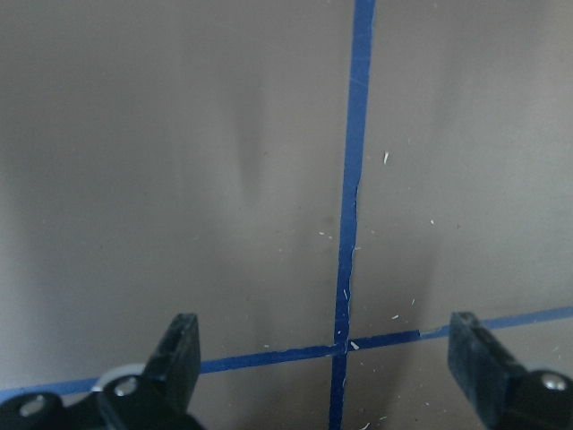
Of the surface at [435, 226] and the surface at [204, 76], the more distant from the viewpoint is the surface at [435, 226].
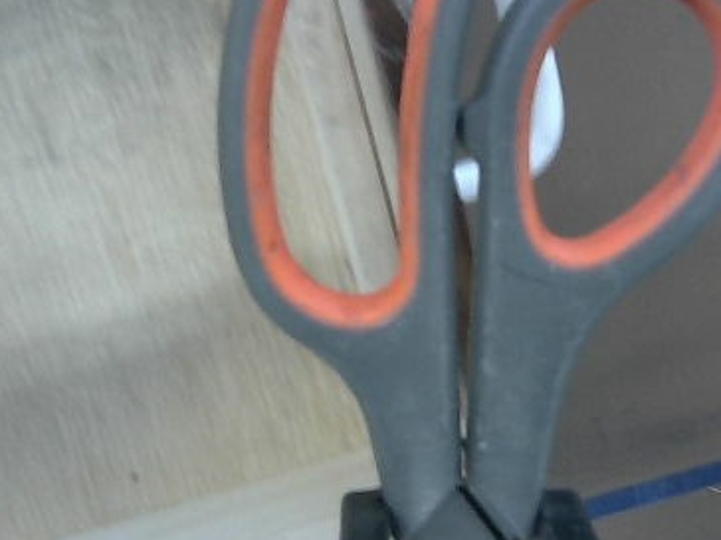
Of the surface at [403, 236] and the surface at [72, 327], the more distant from the viewpoint is the surface at [72, 327].
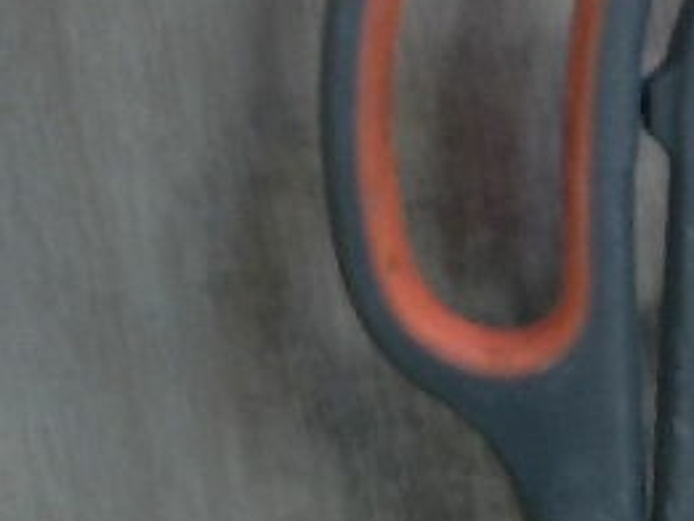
Of the surface at [381, 285] and the surface at [67, 43], the more distant from the viewpoint is the surface at [67, 43].
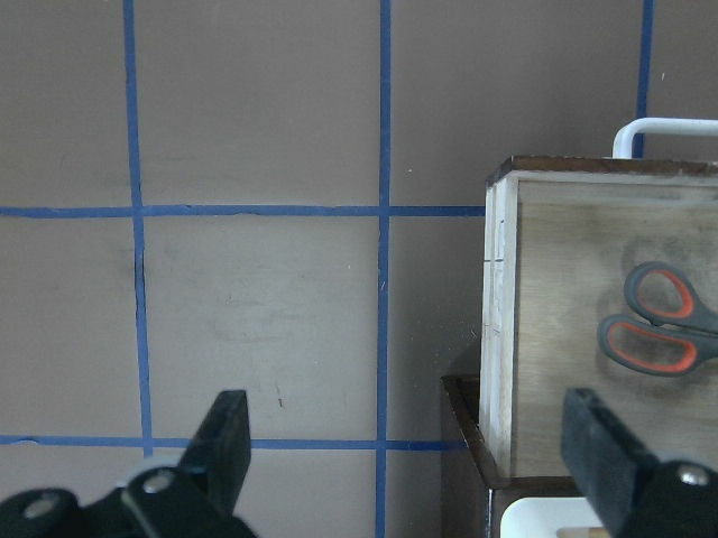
Of the surface at [199, 444] and the surface at [389, 289], the more distant from the viewpoint is the surface at [389, 289].
